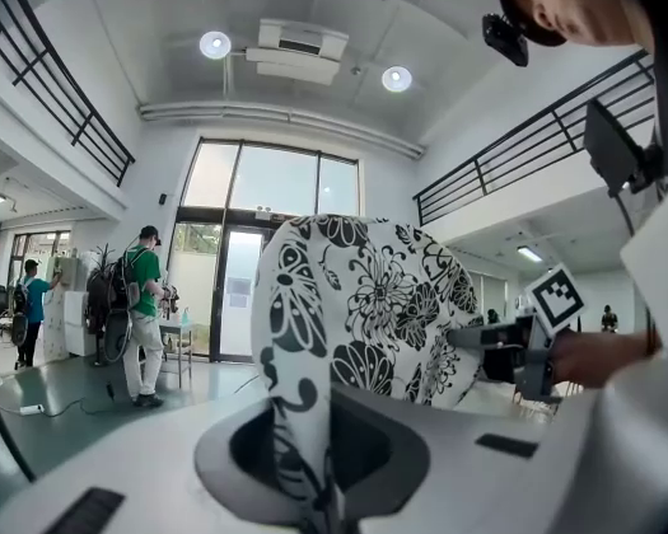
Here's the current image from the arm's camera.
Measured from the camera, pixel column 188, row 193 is 212.9cm away.
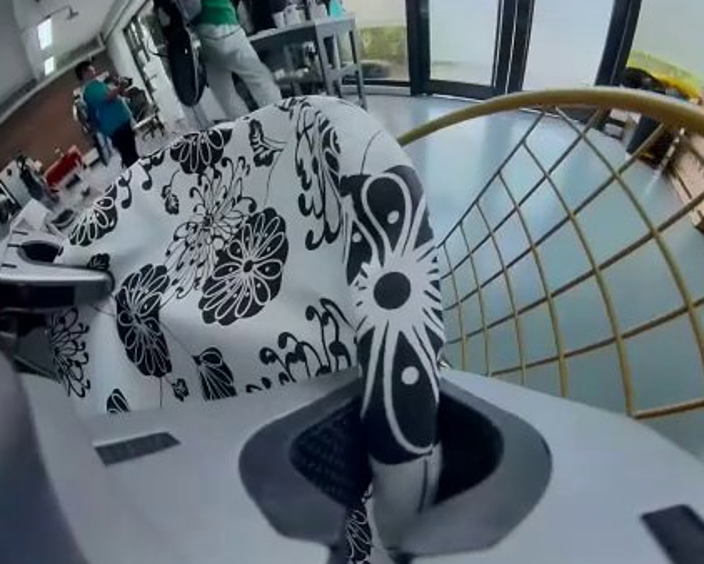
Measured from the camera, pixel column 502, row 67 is 122.5cm away.
